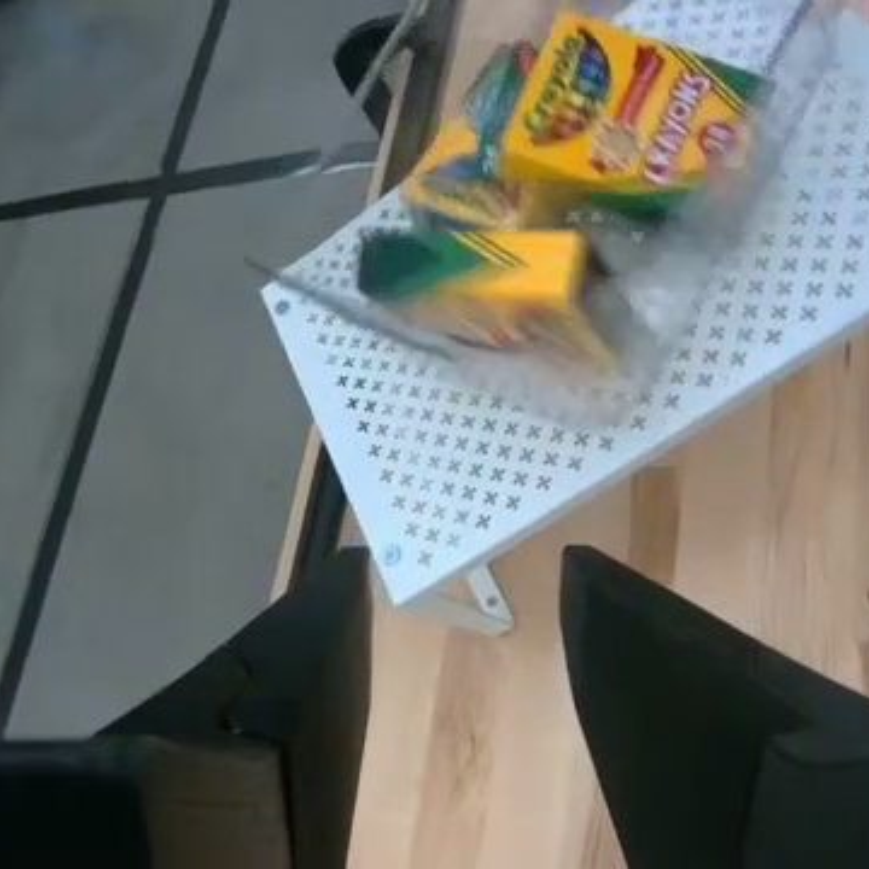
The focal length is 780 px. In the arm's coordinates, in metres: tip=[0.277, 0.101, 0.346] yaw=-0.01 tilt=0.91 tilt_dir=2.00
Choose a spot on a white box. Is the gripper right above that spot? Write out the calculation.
White box: pixel (689, 363)
Spot straight below the gripper: (776, 746)
Offset right in the image ≈ 0.010 m, ignoring height (the point only appears left of the landing spot because of the viewpoint)
Offset up in the image ≈ 0.145 m
Image right, in the arm's axes = (cos(yaw), sin(yaw)) = (cos(-0.01), sin(-0.01)) = (1.000, -0.010)
Image up, in the arm's axes = (-sin(yaw), cos(yaw)) = (0.010, 1.000)
Move = offset right · image right + offset up · image up = 0.010 · (1.000, -0.010) + 0.145 · (0.010, 1.000) = (0.011, 0.145) m
Target = tip + move = (0.277, 0.101) + (0.011, 0.145) = (0.288, 0.246) m
Length of the move = √(0.011² + 0.145²) = 0.145 m
Lined up (within 0.02 m)? 0.145 ≥ 0.02, so no
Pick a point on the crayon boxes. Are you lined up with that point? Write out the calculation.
Crayon boxes: pixel (580, 170)
Spot straight below the gripper: (776, 746)
Offset right in the image ≈ -0.012 m
Offset up in the image ≈ 0.215 m
Image right, in the arm's axes = (cos(yaw), sin(yaw)) = (cos(-0.01), sin(-0.01)) = (1.000, -0.010)
Image up, in the arm's axes = (-sin(yaw), cos(yaw)) = (0.010, 1.000)
Move = offset right · image right + offset up · image up = -0.012 · (1.000, -0.010) + 0.215 · (0.010, 1.000) = (-0.010, 0.215) m
Target = tip + move = (0.277, 0.101) + (-0.010, 0.215) = (0.267, 0.316) m
Length of the move = √((-0.010)² + 0.215²) = 0.215 m
Lined up (within 0.02 m)? 0.215 ≥ 0.02, so no
